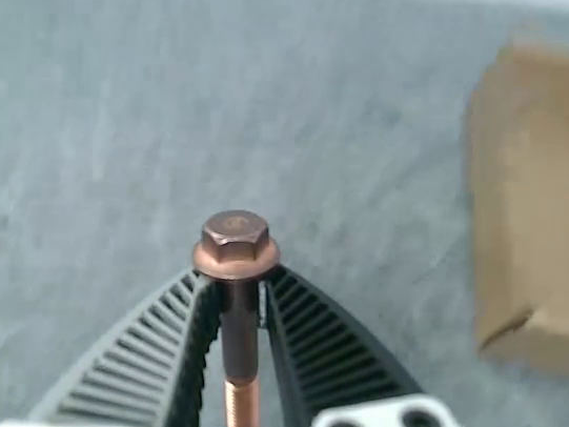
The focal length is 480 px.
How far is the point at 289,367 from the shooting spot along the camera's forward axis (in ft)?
0.302

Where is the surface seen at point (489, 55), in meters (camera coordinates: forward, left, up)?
(0.391, -0.164, 0.127)

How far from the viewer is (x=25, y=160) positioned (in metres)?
0.253

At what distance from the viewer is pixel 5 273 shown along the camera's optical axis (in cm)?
22.3

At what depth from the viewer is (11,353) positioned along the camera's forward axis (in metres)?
0.205

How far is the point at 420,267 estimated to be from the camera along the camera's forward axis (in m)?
0.271

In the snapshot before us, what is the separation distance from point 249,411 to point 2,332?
0.129m

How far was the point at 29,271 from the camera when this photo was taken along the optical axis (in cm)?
22.4

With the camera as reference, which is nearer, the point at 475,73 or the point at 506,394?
the point at 506,394

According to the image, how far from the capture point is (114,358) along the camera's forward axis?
91mm

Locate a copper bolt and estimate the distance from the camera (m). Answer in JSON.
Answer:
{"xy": [237, 322], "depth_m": 0.124}

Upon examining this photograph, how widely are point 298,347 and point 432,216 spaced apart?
21.5 centimetres

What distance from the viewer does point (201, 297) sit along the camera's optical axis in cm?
11.1

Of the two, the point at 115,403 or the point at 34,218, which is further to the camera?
the point at 34,218

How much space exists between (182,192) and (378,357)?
0.189m

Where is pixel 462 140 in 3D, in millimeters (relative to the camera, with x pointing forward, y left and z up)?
(330, -121, 50)

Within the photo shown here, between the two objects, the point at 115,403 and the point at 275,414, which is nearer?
the point at 115,403

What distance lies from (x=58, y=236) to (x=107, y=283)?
0.036 m
